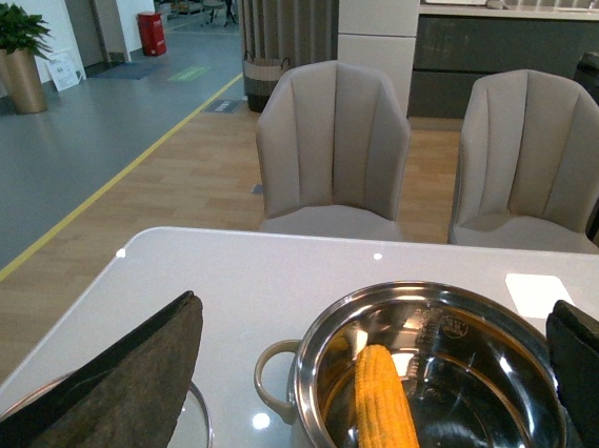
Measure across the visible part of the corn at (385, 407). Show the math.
Real span ≈ 4.4 cm
Edge pixels: (356, 412), (408, 404)
Span in the image = √((408 − 356)² + (412 − 404)²) = 53 px
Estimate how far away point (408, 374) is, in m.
0.455
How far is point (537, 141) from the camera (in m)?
1.332
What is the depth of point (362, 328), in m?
0.432
